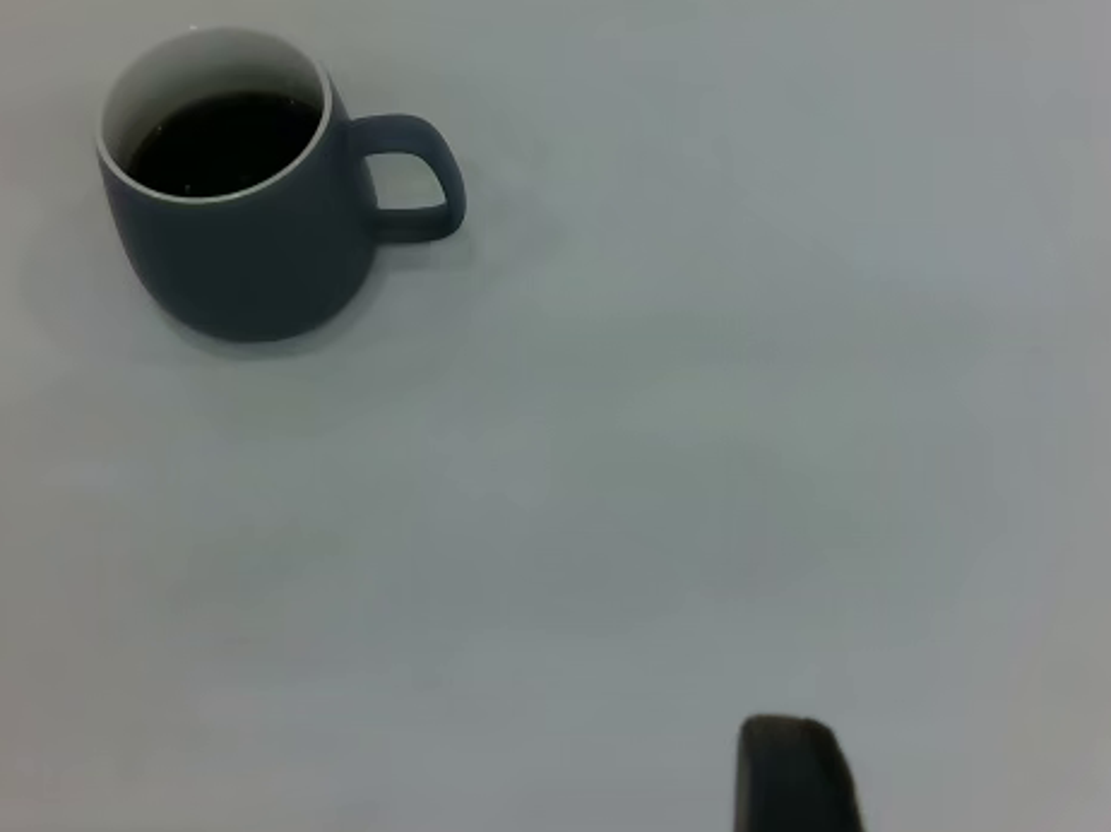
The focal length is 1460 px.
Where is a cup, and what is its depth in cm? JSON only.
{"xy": [253, 263], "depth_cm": 51.4}
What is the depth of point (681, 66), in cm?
62.6
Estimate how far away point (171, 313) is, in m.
0.562
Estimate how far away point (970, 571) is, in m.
0.514
